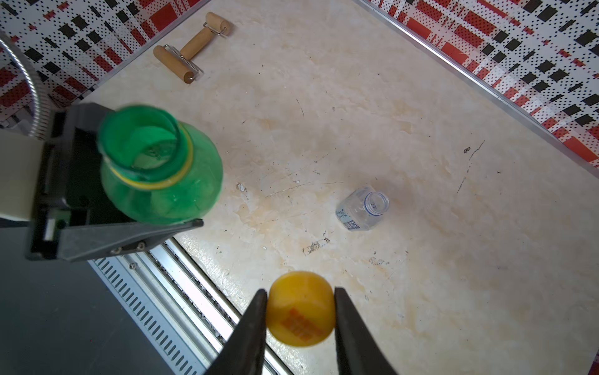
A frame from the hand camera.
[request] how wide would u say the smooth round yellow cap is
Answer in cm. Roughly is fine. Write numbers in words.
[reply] Three centimetres
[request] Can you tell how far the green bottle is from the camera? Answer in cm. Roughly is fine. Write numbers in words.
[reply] Eleven centimetres
